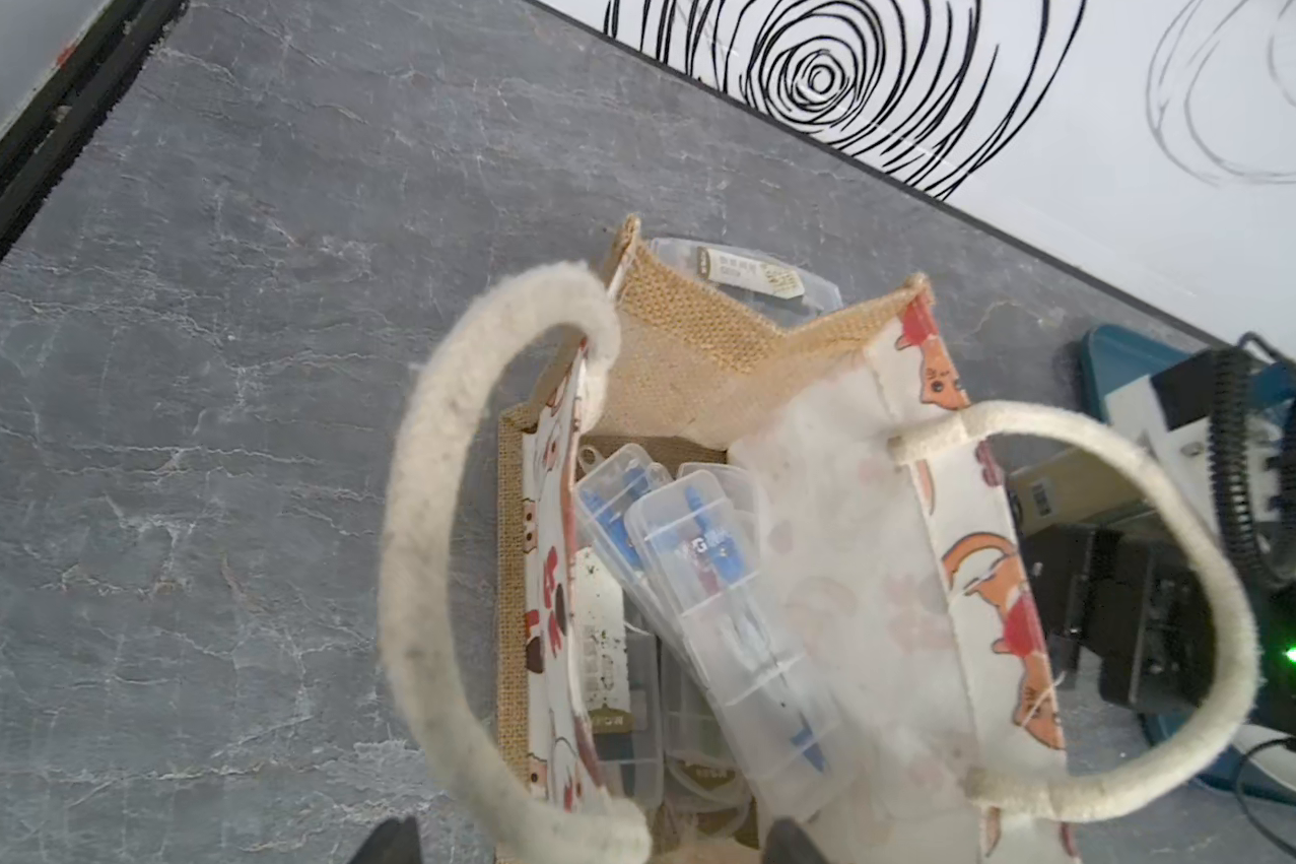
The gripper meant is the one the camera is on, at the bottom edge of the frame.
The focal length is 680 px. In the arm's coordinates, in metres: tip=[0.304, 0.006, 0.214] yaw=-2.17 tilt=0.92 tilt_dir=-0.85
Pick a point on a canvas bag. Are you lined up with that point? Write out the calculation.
Canvas bag: at (673, 370)
Going straight down, the gripper lands at: (547, 829)
Gap right in the picture ≈ 0.073 m
Gap up in the picture ≈ 0.145 m
Picture right, in the arm's axes = (cos(yaw), sin(yaw)) = (cos(-2.17), sin(-2.17)) = (-0.564, -0.826)
Picture up, in the arm's axes = (-sin(yaw), cos(yaw)) = (0.826, -0.564)
Move = gap right * picture right + gap up * picture up = 0.073 * (-0.564, -0.826) + 0.145 * (0.826, -0.564) = (0.079, -0.142) m
New position = tip + move = (0.304, 0.006) + (0.079, -0.142) = (0.383, -0.136) m
Length of the move = sqrt(0.079^2 + (-0.142)^2) = 0.162 m
Lined up (within 0.02 m)? 0.162 >= 0.02, so no
